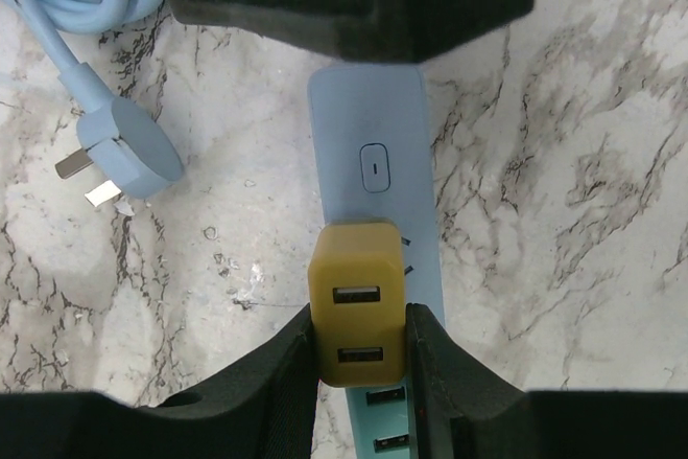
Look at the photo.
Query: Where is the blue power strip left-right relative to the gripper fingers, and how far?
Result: Right: 0.1 cm
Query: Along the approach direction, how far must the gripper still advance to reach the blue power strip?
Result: 6.8 cm
